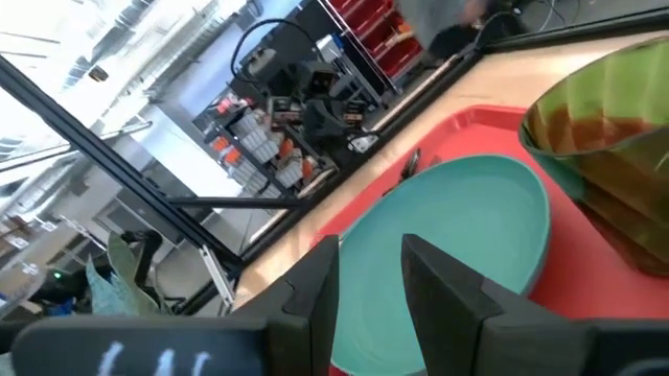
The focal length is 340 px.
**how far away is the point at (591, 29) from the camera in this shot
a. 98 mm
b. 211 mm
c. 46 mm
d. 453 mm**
d

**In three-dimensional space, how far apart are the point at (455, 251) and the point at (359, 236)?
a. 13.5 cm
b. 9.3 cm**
a

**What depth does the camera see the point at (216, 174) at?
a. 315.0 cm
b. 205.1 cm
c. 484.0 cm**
c

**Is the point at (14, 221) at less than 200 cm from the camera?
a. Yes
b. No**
b

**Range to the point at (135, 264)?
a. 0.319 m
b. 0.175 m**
a

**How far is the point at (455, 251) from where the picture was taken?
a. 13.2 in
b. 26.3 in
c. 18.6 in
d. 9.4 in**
a

